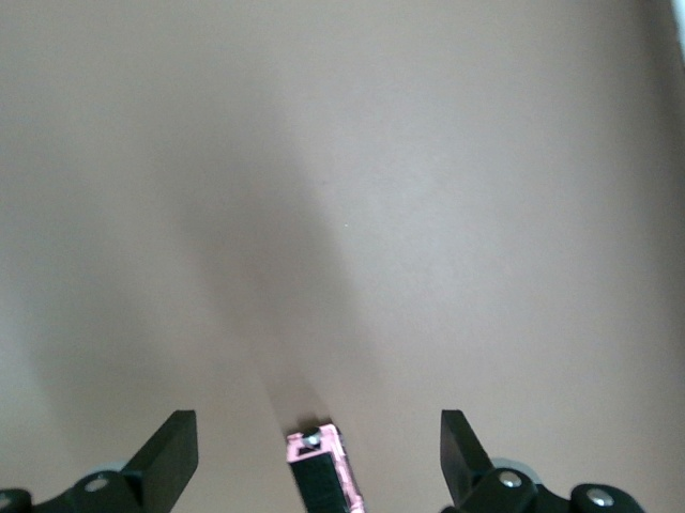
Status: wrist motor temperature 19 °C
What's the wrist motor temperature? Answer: 19 °C
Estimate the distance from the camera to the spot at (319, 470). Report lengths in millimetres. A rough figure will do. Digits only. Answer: 378
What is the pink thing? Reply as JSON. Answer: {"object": "small boxy pink and black item, possibly a toy vehicle"}
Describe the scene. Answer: A plain, pale grey-beige surface fills most of the view, with soft shadows across it. A small pink and black object sits at the bottom edge, between two black gripper fingers with silver screws.
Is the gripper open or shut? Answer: Open
